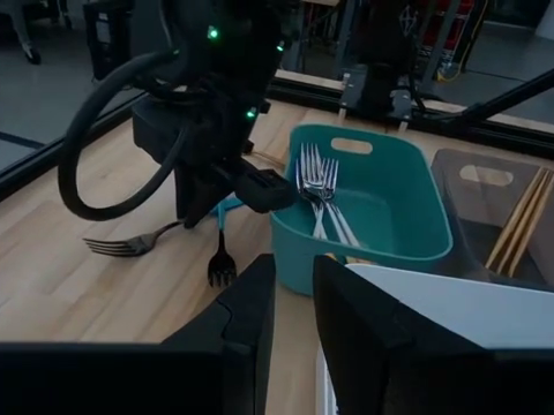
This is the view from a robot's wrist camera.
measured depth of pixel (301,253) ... 30.0 centimeters
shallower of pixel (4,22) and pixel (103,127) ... pixel (103,127)
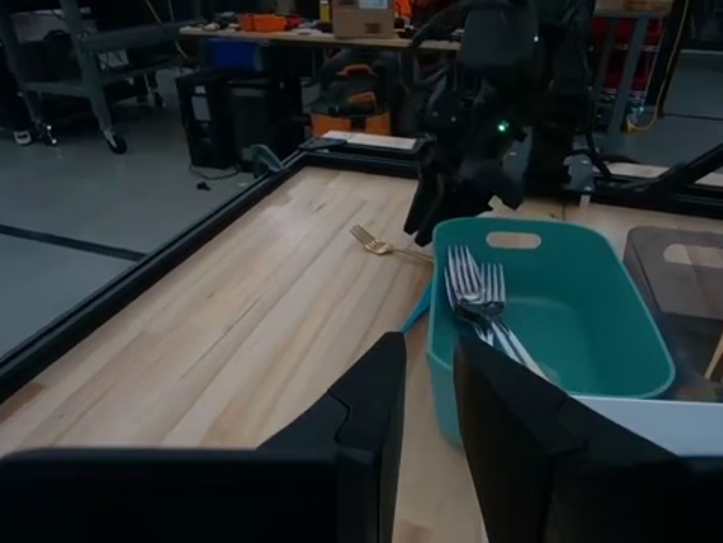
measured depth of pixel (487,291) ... 42.5 centimeters
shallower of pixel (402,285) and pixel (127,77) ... pixel (402,285)
